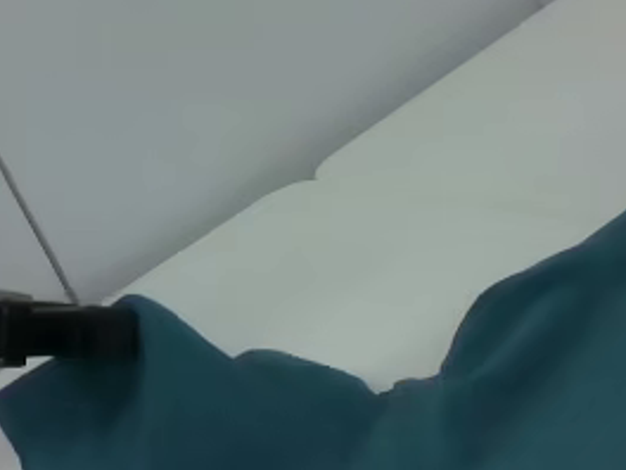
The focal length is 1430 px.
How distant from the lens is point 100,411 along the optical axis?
1.963 ft

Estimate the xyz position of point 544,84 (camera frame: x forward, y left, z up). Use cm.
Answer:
(83.9, -13.3, 8.7)

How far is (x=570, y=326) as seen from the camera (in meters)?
0.552

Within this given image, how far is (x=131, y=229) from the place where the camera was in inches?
34.13

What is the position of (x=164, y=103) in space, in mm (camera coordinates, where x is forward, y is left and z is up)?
(863, 89, 80)

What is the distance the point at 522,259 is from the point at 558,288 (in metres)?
0.062

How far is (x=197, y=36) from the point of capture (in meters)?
0.866

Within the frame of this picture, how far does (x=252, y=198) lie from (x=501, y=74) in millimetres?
170

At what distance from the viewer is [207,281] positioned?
0.796 meters

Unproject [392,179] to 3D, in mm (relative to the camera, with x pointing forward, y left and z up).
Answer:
(813, -45, 31)

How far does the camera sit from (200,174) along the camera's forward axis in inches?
34.76

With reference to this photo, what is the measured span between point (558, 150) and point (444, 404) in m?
0.246

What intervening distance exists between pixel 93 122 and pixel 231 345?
0.670ft

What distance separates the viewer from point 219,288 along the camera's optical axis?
2.560ft

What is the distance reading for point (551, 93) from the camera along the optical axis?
82.2 centimetres

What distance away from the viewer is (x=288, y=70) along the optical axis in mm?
901

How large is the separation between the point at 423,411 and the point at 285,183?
37.8 centimetres

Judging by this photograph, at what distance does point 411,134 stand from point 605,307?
318 millimetres
